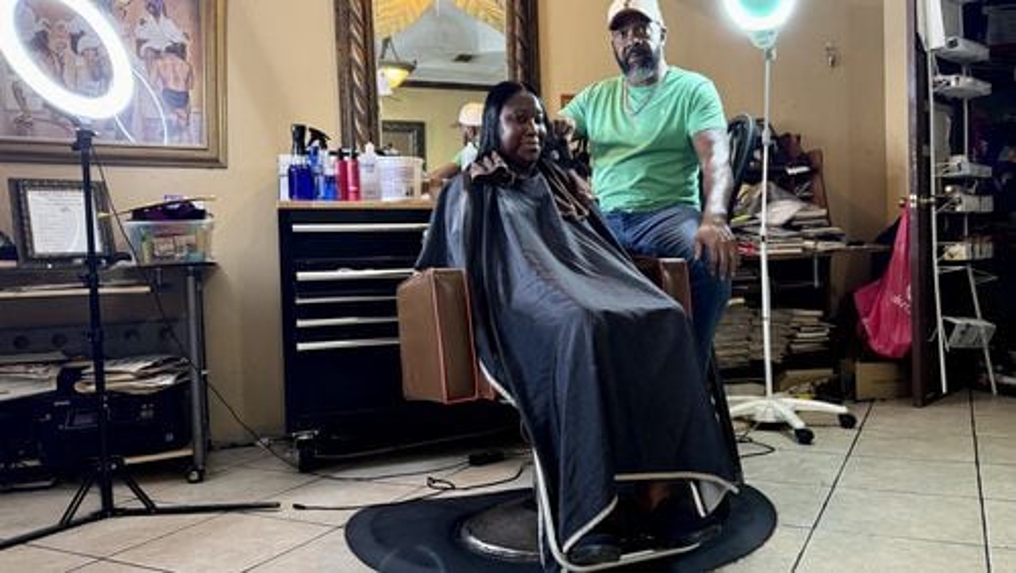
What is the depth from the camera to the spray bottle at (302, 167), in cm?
298.2
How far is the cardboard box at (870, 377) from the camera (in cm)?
369.9
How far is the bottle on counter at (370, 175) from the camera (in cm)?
306.2
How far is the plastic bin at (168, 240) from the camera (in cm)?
275.8
